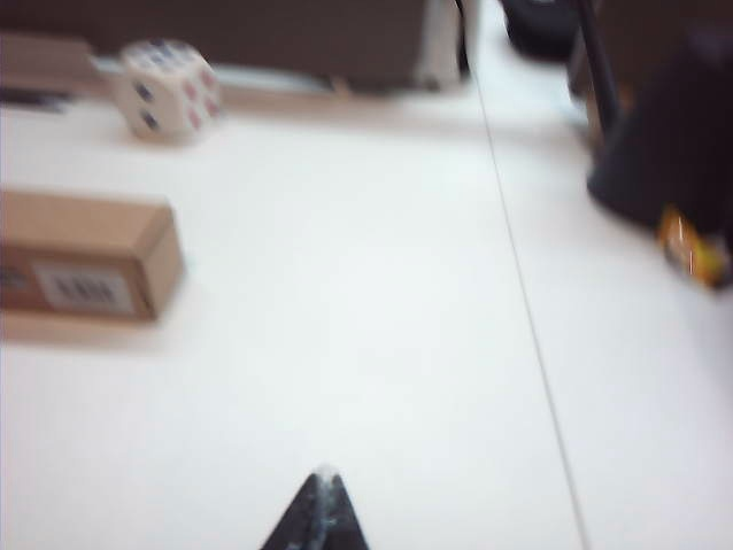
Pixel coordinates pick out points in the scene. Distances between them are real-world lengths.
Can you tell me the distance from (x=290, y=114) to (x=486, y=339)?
0.418 metres

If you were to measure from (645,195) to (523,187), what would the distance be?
0.119m

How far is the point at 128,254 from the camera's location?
13.38 inches

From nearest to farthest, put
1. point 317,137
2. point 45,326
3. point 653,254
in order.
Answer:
point 45,326 → point 653,254 → point 317,137

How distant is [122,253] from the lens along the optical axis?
0.340 metres

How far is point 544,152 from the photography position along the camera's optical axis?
2.100 feet

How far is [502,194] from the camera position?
21.95 inches

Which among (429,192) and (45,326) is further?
(429,192)

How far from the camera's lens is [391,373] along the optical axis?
364 mm

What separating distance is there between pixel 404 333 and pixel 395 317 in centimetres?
1.8

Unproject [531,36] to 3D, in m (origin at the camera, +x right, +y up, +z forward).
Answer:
(0.281, 0.408, 0.891)

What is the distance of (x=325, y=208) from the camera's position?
1.687 feet

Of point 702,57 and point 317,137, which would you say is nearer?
point 702,57

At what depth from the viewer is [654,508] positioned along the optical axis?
302 millimetres

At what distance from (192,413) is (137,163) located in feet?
1.076

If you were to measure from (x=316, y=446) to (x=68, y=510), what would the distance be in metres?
0.134

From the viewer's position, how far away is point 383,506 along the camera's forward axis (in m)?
0.292

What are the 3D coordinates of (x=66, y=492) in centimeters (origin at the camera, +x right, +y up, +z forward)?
(-16.3, -11.8, 28.6)

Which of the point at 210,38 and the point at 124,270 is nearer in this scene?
the point at 124,270

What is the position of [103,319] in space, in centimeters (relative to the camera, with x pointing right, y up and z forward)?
(-18.8, -3.2, 37.9)

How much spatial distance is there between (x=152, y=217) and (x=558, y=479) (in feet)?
1.041

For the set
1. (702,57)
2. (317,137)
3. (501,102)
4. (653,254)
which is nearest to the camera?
(702,57)

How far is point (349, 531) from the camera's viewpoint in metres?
0.082
